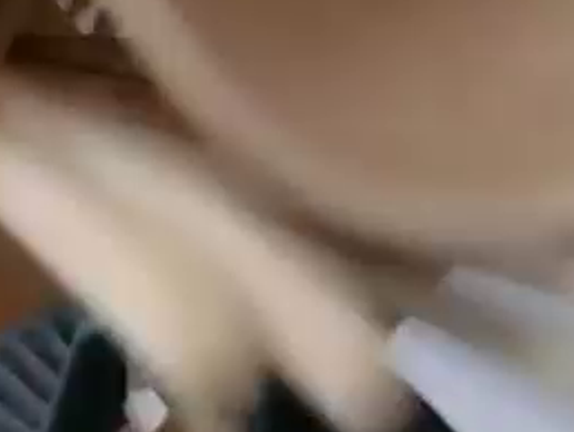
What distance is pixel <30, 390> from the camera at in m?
0.106
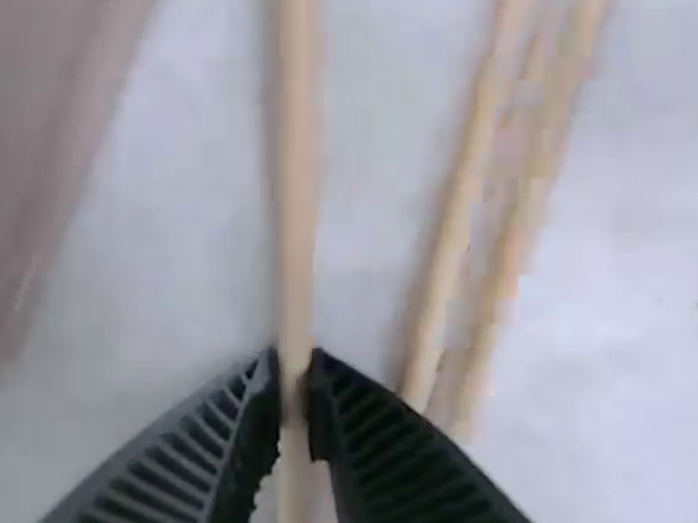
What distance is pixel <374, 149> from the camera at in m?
0.115
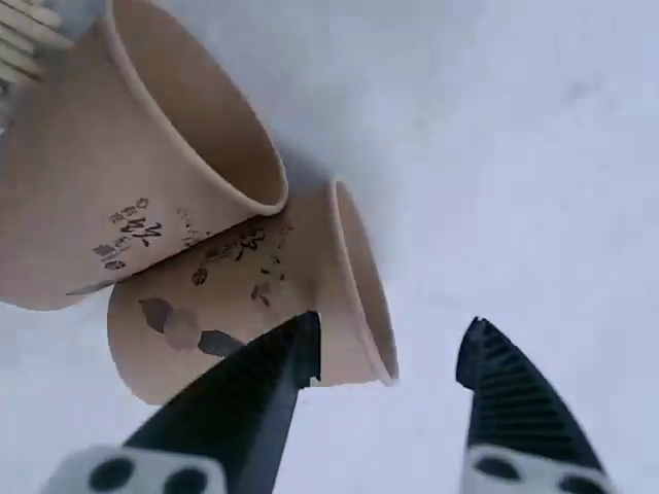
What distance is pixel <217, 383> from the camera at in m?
0.099
